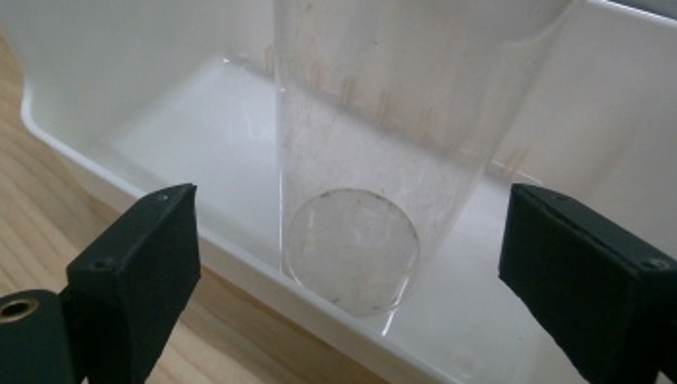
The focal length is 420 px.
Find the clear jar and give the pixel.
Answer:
(371, 132)

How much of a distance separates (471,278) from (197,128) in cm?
15.7

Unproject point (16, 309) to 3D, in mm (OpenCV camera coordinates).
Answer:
(-47, 17, 59)

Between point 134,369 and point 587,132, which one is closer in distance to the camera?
point 134,369

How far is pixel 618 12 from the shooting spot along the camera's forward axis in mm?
160

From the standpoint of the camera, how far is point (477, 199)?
21.4 centimetres

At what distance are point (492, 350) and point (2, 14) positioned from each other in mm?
224

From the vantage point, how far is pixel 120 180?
14.2cm

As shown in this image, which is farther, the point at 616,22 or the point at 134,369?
the point at 616,22

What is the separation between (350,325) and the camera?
0.121 m

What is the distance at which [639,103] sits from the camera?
172 mm

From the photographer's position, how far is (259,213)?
198 mm

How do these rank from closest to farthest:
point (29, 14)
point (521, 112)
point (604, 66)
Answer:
point (29, 14), point (604, 66), point (521, 112)

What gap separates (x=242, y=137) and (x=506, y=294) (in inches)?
5.87

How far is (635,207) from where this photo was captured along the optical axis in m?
0.172

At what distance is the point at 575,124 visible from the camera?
19.1cm

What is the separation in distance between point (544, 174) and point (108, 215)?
0.212m

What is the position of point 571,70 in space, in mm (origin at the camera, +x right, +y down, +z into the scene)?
(99, -52, 181)
